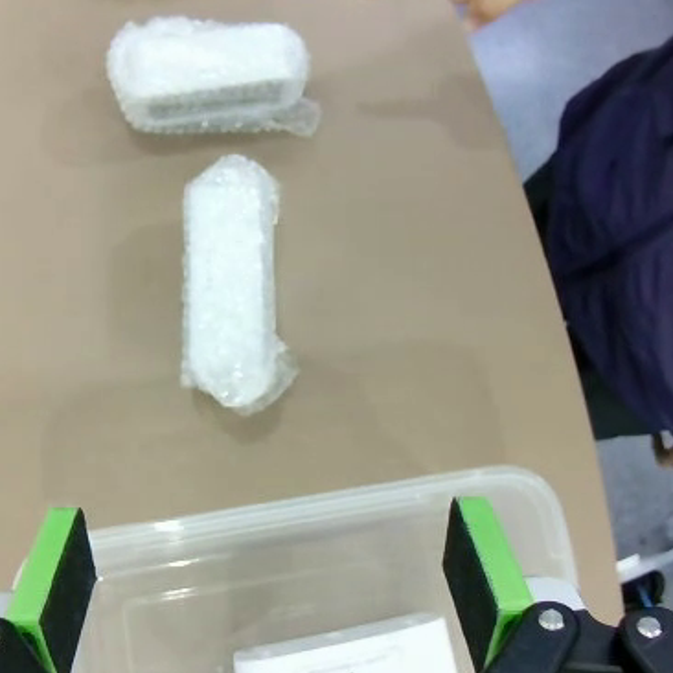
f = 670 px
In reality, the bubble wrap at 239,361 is 57 mm wide.
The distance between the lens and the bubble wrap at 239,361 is 410 mm.
